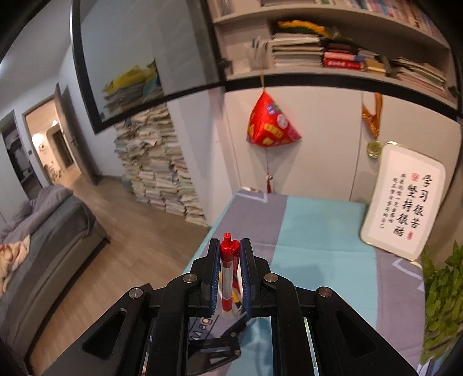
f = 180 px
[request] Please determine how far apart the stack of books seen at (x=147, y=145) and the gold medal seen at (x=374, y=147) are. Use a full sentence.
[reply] The 3D distance between the stack of books seen at (x=147, y=145) and the gold medal seen at (x=374, y=147) comes to 123.7 centimetres.
